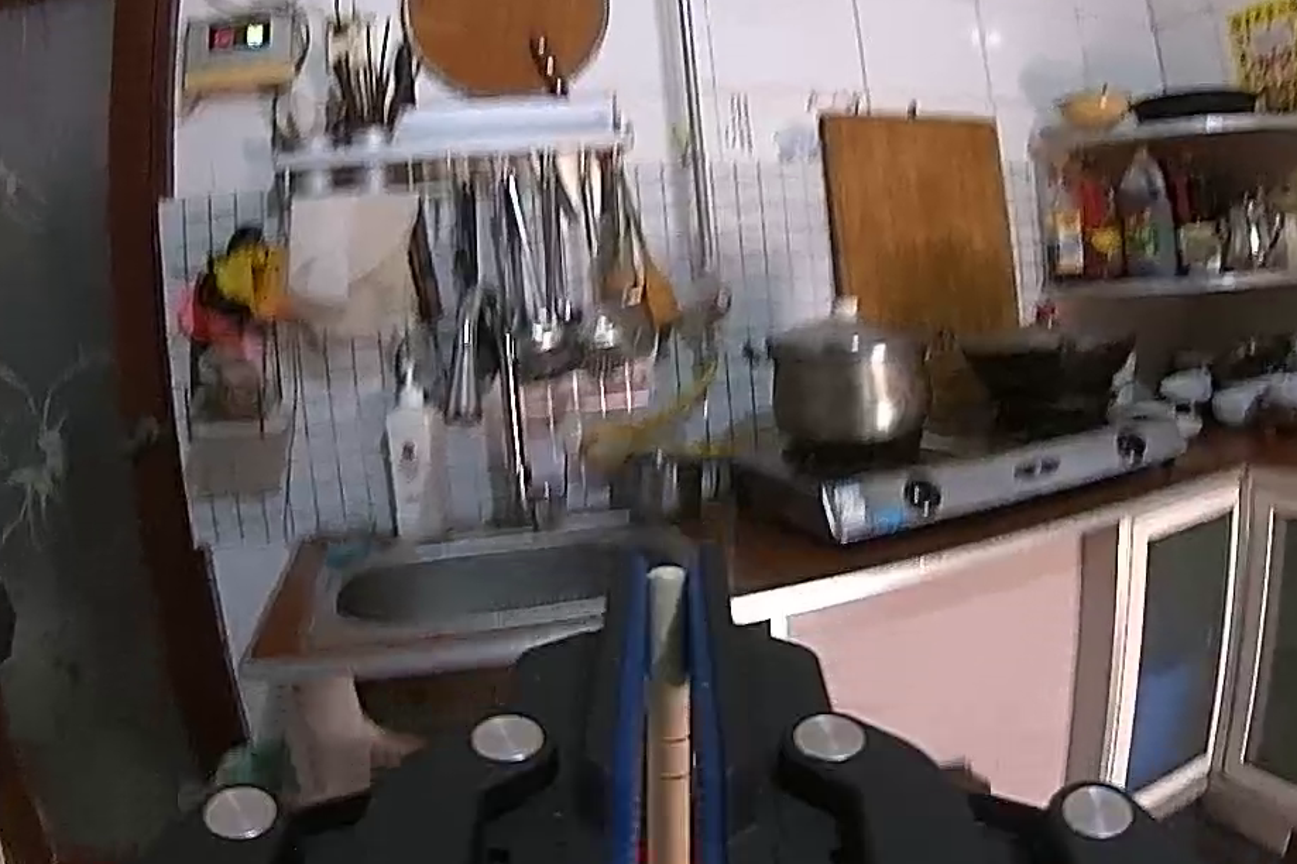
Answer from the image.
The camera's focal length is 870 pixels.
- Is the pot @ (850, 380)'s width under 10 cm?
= no
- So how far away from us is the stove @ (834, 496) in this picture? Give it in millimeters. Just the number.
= 1102
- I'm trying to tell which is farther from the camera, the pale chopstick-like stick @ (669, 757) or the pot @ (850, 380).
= pot
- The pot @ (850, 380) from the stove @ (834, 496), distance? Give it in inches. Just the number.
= 7.6
